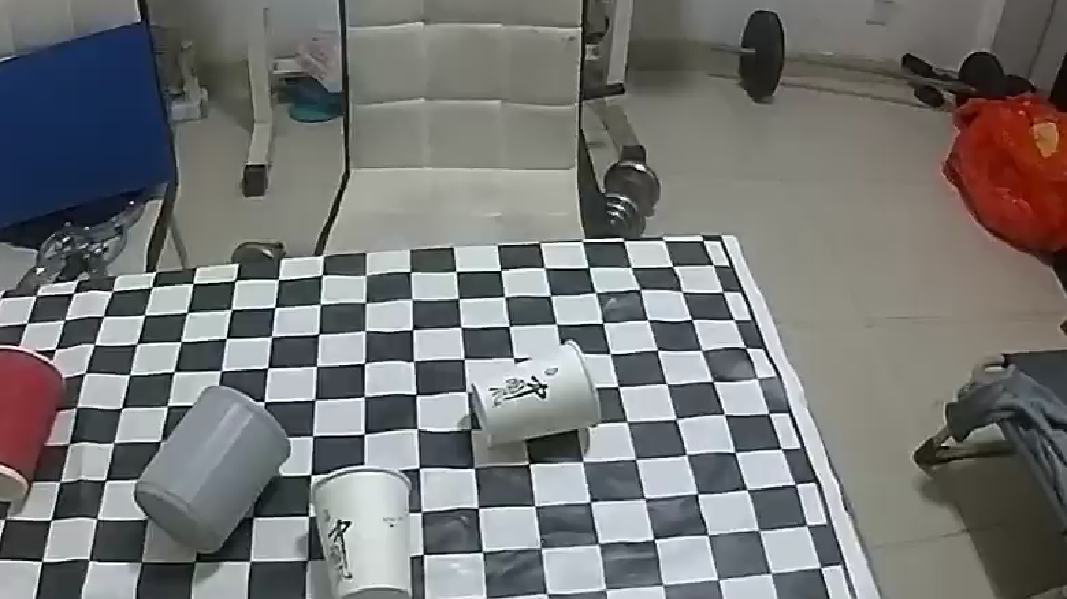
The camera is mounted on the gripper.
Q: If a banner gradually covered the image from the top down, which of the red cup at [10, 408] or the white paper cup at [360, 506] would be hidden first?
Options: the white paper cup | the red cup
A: the red cup
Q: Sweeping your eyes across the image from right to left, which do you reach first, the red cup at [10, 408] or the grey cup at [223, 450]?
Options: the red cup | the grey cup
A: the grey cup
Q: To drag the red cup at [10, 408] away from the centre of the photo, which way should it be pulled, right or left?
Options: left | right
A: left
